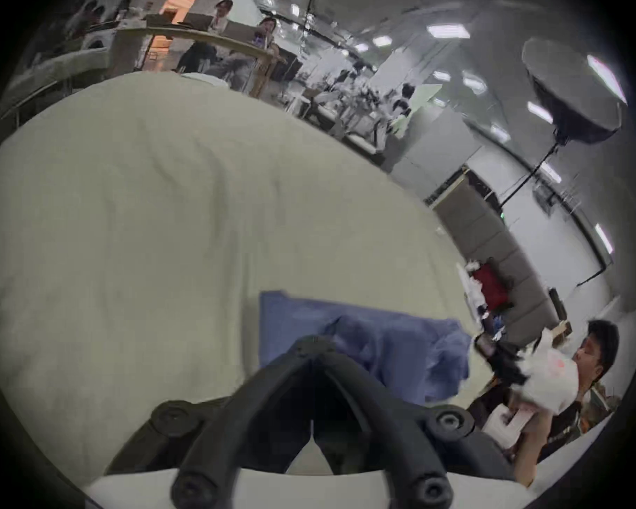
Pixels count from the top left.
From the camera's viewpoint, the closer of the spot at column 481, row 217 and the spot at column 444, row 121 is the spot at column 481, row 217.
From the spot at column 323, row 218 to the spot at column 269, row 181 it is 11 cm.
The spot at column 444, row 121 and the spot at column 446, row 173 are 94 cm apart.
